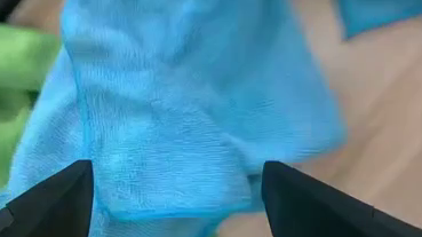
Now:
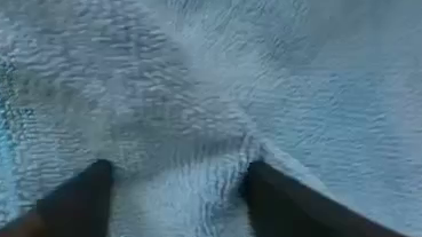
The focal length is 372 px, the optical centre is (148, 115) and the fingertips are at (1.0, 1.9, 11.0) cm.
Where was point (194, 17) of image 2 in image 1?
[178, 68]
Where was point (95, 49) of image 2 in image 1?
[133, 78]
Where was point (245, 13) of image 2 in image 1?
[199, 66]
